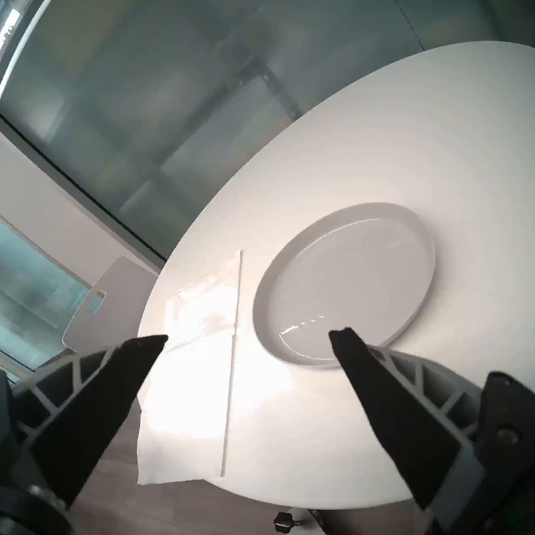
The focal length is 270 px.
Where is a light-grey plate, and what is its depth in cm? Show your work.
Pixel: (358, 269)
Endpoints: (254, 323), (433, 247)
Span in the image = sqrt((433 - 254)**2 + (323 - 247)**2) = 194 px
Actual span ~ 18.0 cm
Distance from the camera = focal length * actual span / span in the image = 270 * 18.0 / 194 = 25.1 cm
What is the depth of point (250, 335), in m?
0.301
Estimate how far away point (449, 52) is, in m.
0.416
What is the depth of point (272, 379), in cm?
24.1
